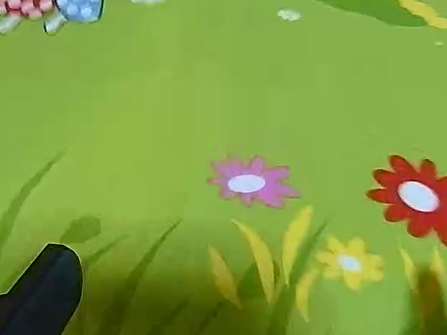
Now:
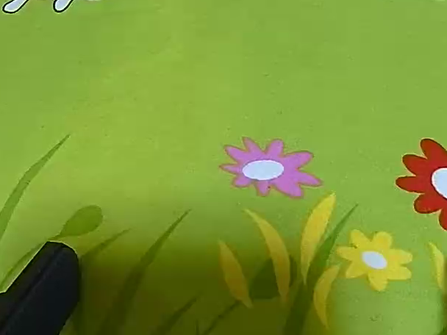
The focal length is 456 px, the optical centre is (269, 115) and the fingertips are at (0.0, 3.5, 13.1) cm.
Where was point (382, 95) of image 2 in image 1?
[353, 116]
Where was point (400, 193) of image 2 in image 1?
[371, 204]
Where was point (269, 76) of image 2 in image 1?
[250, 98]
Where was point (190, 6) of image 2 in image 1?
[174, 31]
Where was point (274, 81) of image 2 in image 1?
[254, 103]
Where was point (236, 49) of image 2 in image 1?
[218, 72]
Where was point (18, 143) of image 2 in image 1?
[14, 157]
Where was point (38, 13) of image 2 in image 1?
[29, 34]
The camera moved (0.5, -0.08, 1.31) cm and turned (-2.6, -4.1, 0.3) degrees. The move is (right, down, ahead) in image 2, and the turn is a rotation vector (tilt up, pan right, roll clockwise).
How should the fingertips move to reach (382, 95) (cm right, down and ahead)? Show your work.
Same point in image 1: (353, 116)
Lens distortion: small
Without the rotation = (353, 116) rotated by (2.6, 4.1, -0.3) degrees = (387, 95)
Shift in x = 387 - 382 = 5 px, too small to triangulate
Depth by eye ≈ 15.1 cm
Right of the camera = (x - centre x) · depth / focal length = (382 - 269) · 15.1 / 456 = 3.7 cm
Down from the camera = (y - centre y) · depth / focal length = (95 - 115) · 15.1 / 456 = -0.7 cm
Offset = (right, down, depth) - fingertips = (3.7, -0.7, 15.1) - (0.0, 3.5, 13.1) = (3.7, -4.2, 2.0) cm
Between the fingers? no
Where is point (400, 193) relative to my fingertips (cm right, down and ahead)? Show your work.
Same point in image 1: (371, 204)
Lens distortion: small
Without the rotation = (371, 204) rotated by (2.6, 4.1, -0.3) degrees = (405, 184)
Shift in y = 184 - 193 = -9 px, too small to triangulate
Depth by eye ≈ 12.8 cm
Right of the camera ≈ 3.8 cm
Down from the camera ≈ 2.3 cm
Offset = (right, down, depth) - fingertips = (3.8, 2.3, 12.8) - (0.0, 3.5, 13.1) = (3.8, -1.2, -0.3) cm
Between the fingers? maybe
